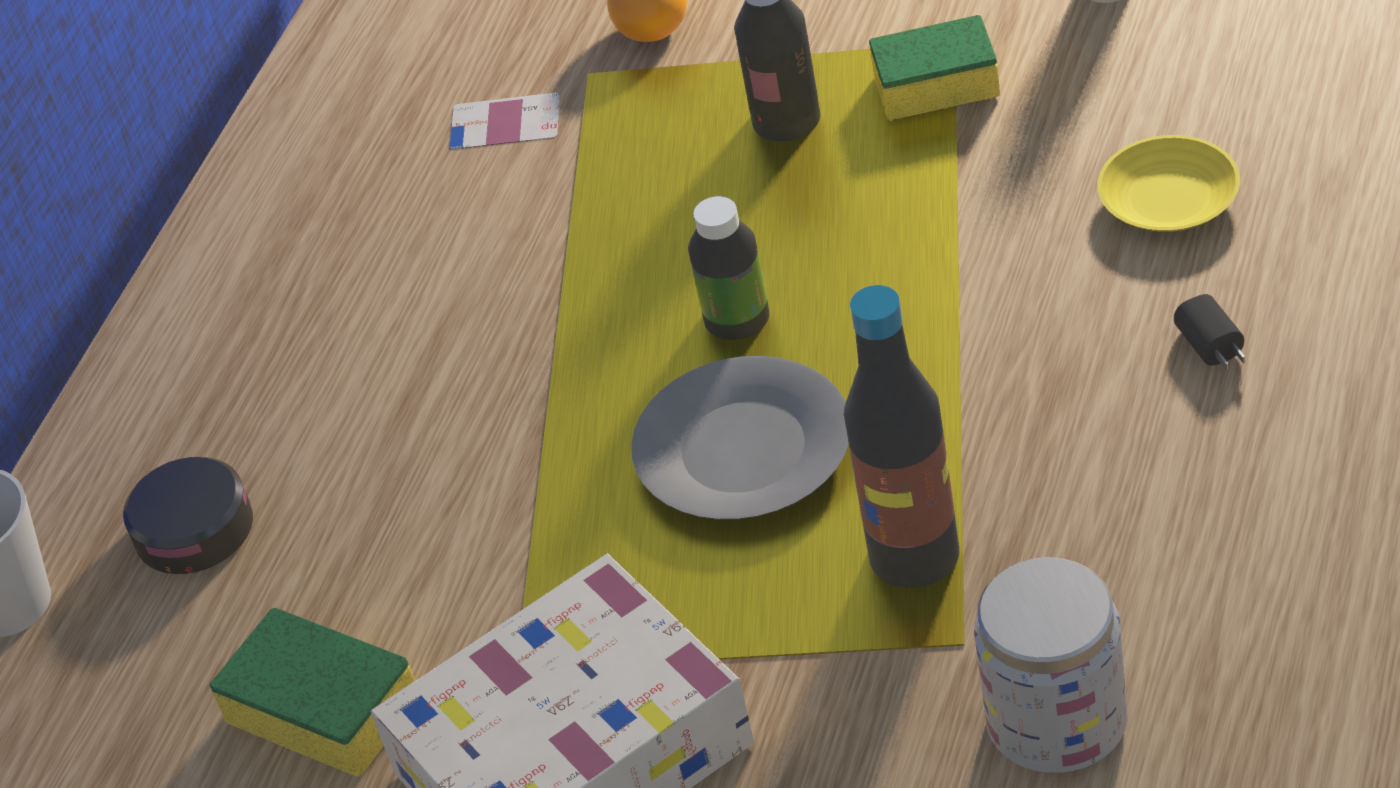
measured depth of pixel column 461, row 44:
2.35 m.
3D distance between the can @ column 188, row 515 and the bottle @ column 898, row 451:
0.51 m.
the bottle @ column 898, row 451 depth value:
1.78 m.
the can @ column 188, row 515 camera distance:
1.97 m.
